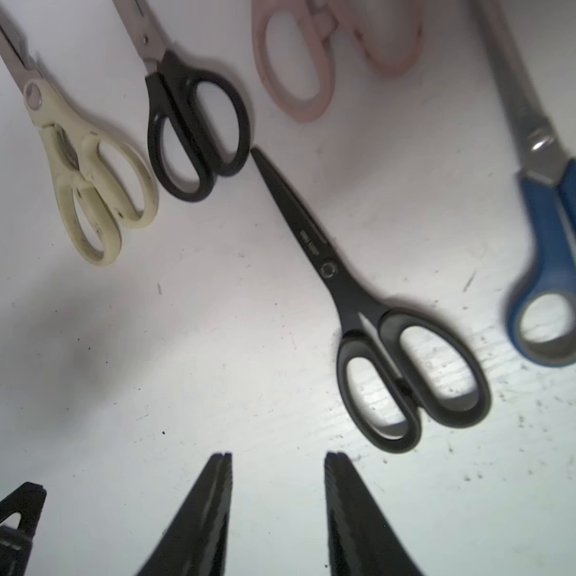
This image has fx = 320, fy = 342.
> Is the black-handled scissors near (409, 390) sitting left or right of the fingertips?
Right.
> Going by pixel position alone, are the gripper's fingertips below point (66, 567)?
No.
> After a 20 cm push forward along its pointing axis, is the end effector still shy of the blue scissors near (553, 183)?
No.
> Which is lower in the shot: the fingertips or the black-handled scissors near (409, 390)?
The fingertips.
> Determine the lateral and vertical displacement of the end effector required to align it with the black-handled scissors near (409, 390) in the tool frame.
Right: 0.073 m; down: 0.036 m.
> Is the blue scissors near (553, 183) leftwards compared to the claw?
No.
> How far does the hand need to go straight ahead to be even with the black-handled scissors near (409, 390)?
Approx. 0.069 m.
